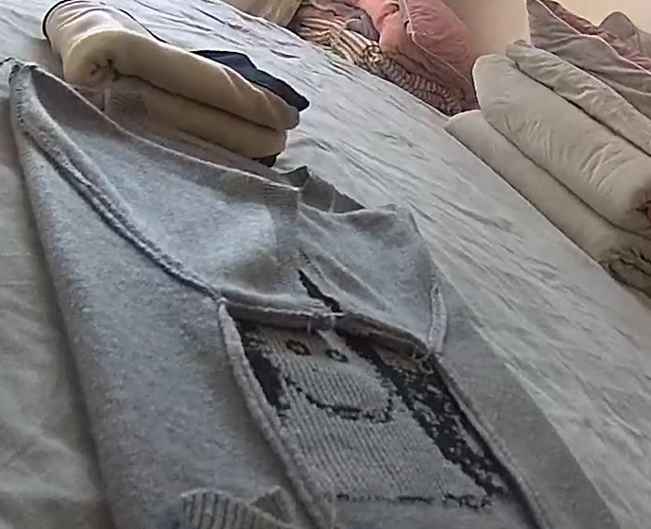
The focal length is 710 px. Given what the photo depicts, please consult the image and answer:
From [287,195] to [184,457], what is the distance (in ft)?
0.85

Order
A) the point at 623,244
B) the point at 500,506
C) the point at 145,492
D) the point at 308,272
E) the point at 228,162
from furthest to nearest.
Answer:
the point at 623,244 > the point at 228,162 > the point at 308,272 > the point at 500,506 > the point at 145,492

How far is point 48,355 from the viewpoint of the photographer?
0.741ft

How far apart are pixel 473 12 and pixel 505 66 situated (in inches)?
49.68

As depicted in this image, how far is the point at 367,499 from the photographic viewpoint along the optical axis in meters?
0.25

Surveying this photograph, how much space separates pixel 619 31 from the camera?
2108 millimetres

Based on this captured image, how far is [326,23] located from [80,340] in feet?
8.03

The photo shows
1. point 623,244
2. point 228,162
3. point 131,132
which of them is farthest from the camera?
point 623,244

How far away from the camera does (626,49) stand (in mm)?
1560

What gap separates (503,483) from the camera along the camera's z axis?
0.32 metres

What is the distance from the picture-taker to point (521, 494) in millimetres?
322

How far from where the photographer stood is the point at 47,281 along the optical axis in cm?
26.3

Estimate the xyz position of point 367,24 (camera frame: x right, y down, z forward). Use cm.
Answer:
(15.2, -84.1, 236.6)

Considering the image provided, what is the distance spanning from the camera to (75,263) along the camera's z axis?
26.1cm

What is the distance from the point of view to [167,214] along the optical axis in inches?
14.38

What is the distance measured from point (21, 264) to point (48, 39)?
0.36 meters

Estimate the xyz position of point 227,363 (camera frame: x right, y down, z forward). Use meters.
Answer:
(-0.038, 0.038, 0.272)

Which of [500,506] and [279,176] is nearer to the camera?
[500,506]

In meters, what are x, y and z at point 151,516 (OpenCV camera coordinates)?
(-0.046, 0.066, 0.175)

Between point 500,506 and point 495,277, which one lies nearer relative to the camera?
point 500,506

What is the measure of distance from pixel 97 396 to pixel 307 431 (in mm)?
92

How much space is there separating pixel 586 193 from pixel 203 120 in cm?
105.8

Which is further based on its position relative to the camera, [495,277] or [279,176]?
[495,277]
